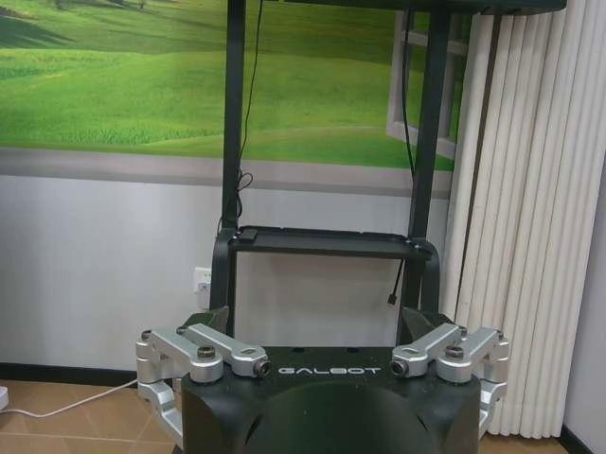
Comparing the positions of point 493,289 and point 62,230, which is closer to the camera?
point 493,289

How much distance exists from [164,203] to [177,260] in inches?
7.07

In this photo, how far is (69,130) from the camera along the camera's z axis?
1.084 m

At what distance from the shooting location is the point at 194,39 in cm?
103.5

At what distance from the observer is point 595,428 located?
0.978 metres

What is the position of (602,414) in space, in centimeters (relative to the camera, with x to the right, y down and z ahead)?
(79.8, 48.6, 96.0)

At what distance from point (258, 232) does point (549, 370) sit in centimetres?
90.8

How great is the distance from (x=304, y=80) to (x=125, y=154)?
0.568 m

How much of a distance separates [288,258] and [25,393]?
932 mm

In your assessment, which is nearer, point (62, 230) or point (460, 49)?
point (460, 49)

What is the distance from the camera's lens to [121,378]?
120.7cm

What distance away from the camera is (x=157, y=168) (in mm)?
1100

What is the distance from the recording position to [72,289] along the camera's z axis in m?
1.174

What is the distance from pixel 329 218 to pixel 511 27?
666 mm

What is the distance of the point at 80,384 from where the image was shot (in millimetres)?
1215

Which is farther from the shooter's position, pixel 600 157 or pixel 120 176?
pixel 120 176

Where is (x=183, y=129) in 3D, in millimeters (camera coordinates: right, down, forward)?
(-332, -292, 1078)

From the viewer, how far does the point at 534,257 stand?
3.232ft

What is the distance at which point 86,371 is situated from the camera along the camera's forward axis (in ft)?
3.975

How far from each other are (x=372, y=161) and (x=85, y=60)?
2.862ft

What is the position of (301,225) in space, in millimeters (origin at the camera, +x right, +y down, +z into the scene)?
(13, -10, 1121)
